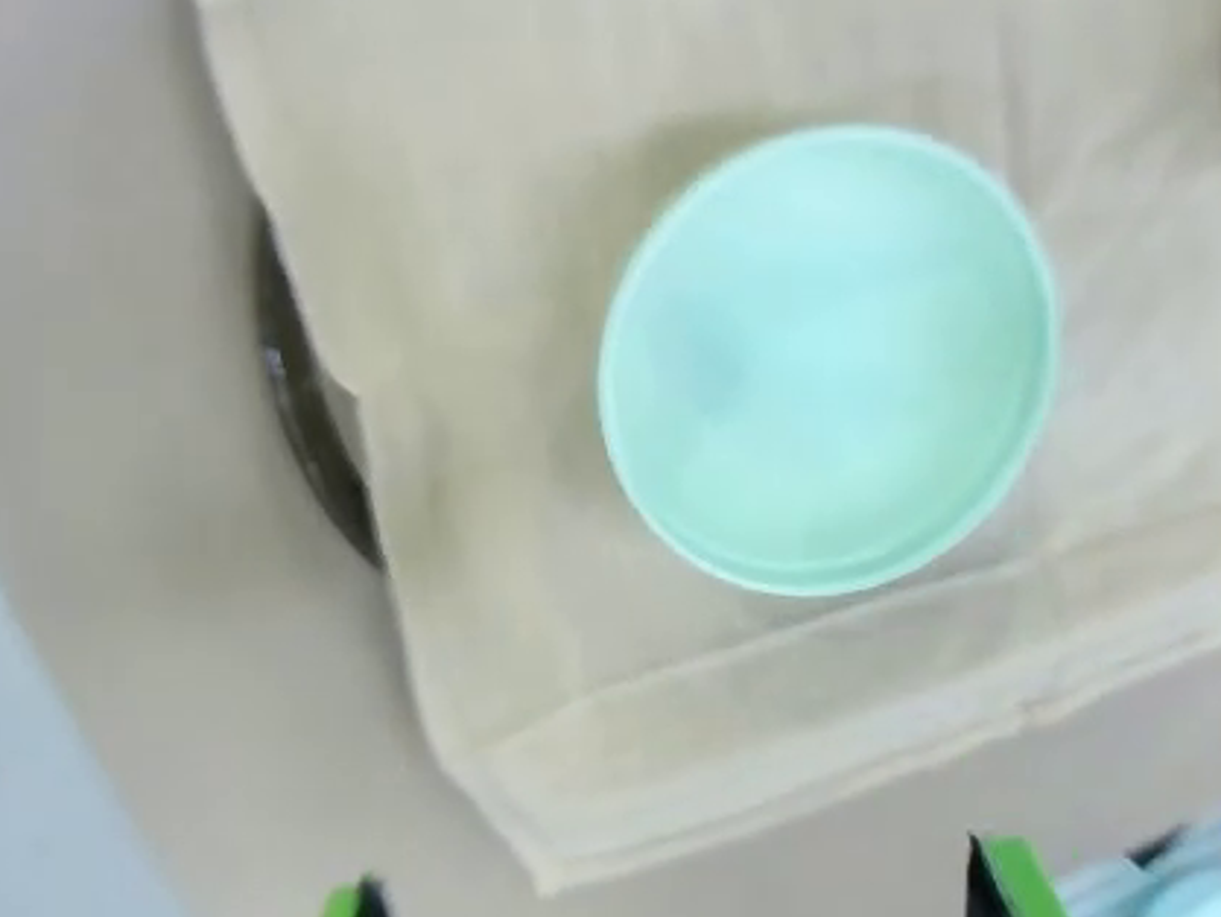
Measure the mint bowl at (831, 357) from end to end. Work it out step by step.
True span ≈ 11.6 cm
Endpoints: (826, 127), (826, 597)
Span in the image = 597 − 127 = 470 px
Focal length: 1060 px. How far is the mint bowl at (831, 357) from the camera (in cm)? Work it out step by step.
Distance from the camera = focal length × true span ÷ span in the image = 1060 × 11.6 ÷ 470 = 26.2 cm
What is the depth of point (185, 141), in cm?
22.3
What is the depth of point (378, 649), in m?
0.299
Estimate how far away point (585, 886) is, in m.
0.360
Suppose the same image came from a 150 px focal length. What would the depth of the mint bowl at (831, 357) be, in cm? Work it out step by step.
Distance from the camera = focal length × true span ÷ span in the image = 150 × 11.6 ÷ 470 = 3.7 cm
